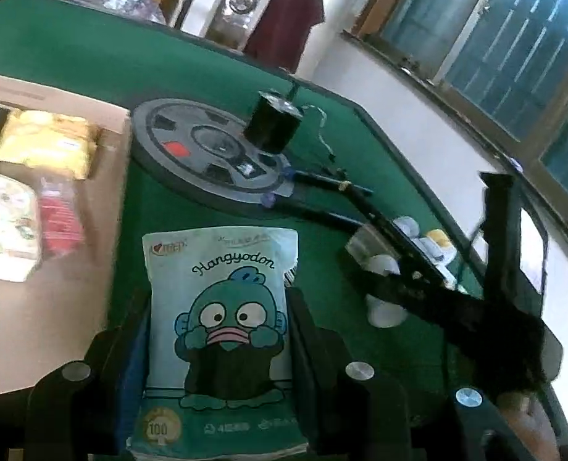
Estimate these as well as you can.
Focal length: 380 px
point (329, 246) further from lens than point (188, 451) Yes
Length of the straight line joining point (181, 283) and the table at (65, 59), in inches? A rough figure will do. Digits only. 16
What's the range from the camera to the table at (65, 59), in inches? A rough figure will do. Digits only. 15
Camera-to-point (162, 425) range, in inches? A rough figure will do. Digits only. 3
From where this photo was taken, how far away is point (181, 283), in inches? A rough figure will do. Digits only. 4
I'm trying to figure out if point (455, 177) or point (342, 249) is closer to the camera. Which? point (342, 249)
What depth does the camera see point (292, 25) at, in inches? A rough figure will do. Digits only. 47
